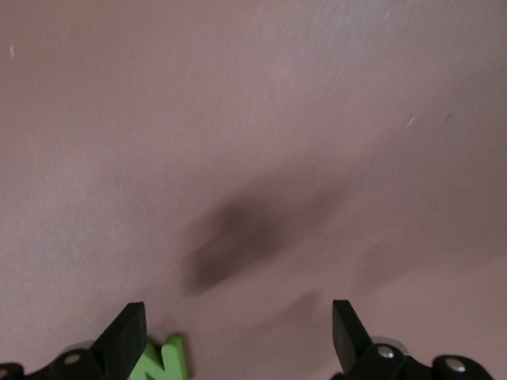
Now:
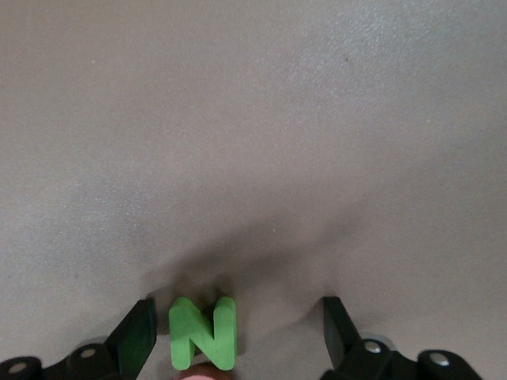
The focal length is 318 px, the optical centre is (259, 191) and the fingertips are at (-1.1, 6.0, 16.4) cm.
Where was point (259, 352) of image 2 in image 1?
[208, 375]
